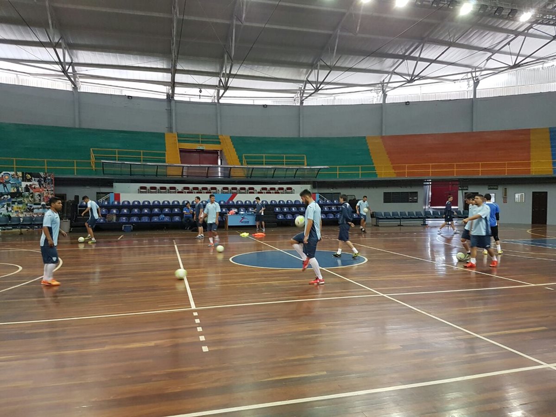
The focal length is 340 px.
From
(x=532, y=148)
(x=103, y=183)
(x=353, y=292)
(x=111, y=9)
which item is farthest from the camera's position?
(x=532, y=148)

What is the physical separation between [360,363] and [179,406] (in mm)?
1851

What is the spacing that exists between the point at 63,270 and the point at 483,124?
1209 inches

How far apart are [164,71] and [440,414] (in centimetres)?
2686

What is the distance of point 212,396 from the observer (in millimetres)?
2938

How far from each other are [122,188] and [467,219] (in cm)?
1953

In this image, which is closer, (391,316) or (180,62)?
(391,316)

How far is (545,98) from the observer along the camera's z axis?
26609mm

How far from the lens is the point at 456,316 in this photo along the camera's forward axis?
5027 mm

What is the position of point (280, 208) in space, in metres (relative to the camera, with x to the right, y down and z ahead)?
(0.14, 0.02, 22.72)

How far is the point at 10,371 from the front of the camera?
337cm

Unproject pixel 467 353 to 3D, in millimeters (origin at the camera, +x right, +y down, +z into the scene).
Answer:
(2106, 1616, 3801)

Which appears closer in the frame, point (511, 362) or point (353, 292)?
point (511, 362)

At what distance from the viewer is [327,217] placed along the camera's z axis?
906 inches

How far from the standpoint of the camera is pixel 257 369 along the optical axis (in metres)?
3.43

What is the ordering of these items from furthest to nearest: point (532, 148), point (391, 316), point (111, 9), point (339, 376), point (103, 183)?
point (532, 148)
point (103, 183)
point (111, 9)
point (391, 316)
point (339, 376)

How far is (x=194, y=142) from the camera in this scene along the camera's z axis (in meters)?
27.4

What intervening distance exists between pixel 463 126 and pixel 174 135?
78.3 ft

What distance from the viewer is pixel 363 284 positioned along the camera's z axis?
6.98 m

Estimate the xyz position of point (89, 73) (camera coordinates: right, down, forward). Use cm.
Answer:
(-1384, -993, 2511)

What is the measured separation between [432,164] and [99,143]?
81.7 ft

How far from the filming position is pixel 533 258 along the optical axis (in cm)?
1003
